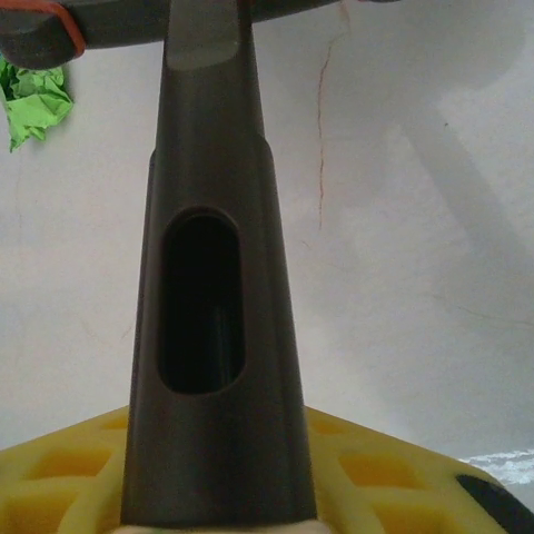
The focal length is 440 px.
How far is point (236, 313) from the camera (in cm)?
6.1
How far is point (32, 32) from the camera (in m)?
0.11
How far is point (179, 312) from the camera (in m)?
0.06
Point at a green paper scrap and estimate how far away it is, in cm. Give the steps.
Position in the image: (36, 100)
Opposite edges: (3, 105), (67, 93)
Apparent size = sqrt((67 - 3)^2 + (105 - 93)^2) = 65 px
Physical size: about 4.0 cm
Distance = focal length * physical size / apparent size = 440 * 4.0 / 65 = 27.1 cm
